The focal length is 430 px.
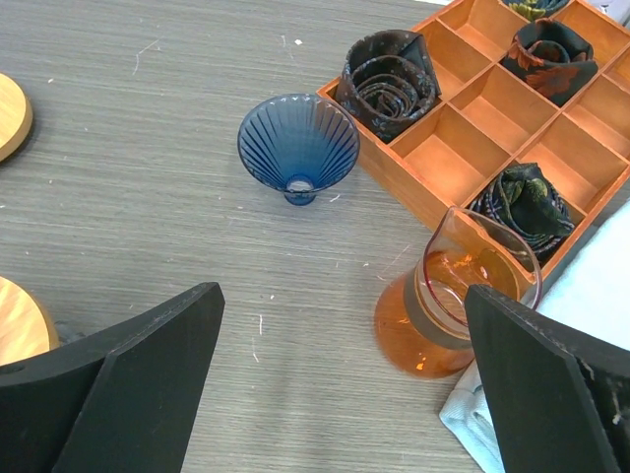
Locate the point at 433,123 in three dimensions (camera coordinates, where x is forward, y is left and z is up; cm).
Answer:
(41.7, -11.8, 11.2)

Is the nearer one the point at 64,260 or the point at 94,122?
the point at 64,260

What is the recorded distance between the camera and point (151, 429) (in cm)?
10.0

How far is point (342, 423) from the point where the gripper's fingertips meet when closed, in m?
0.211

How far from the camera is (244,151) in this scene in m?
0.337

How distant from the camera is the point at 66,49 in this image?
0.474m

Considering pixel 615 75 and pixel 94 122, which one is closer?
pixel 94 122

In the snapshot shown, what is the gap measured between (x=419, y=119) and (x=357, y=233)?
0.385 ft

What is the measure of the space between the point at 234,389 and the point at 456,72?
39.9 cm

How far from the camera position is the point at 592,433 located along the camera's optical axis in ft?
0.228

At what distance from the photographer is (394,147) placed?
0.385 m

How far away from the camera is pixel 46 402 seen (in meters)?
0.068

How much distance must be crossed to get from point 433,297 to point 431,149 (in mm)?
230

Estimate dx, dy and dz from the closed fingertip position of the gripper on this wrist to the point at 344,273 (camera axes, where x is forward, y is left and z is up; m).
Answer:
(0.225, -0.017, -0.012)

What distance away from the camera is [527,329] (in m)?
0.096

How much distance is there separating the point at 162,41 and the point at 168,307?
454 mm

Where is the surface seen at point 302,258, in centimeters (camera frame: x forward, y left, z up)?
(37.9, 1.0, -2.0)

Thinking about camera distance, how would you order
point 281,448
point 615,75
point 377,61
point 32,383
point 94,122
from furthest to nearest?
point 615,75, point 94,122, point 377,61, point 281,448, point 32,383

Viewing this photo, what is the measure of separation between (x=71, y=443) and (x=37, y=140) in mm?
431

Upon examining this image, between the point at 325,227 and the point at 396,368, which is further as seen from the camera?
the point at 325,227

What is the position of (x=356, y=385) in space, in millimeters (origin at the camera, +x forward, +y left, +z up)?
(333, -33, -118)

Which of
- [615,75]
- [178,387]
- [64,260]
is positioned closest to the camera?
[178,387]

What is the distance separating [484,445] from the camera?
300 millimetres

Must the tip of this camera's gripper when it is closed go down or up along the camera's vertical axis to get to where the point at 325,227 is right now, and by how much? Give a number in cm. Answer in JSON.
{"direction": "up", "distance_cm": 2.8}

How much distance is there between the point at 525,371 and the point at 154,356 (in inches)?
3.45

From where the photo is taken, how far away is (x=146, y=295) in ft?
1.181

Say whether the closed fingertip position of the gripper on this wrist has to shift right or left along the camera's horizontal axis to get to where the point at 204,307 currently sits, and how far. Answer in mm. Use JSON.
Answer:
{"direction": "left", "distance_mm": 43}
